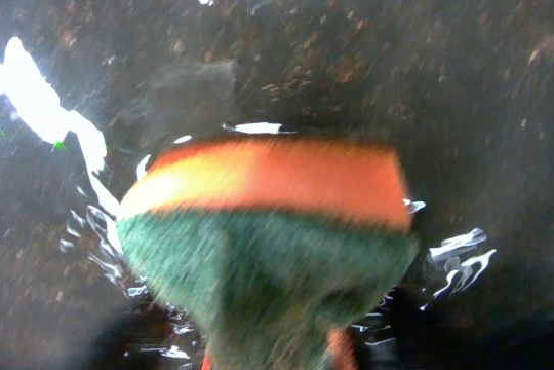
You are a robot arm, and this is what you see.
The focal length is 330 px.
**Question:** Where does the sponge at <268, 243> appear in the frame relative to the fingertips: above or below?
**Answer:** Above.

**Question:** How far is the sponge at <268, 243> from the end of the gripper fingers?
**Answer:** 1.5 inches.

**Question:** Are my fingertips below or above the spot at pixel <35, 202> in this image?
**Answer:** Below.

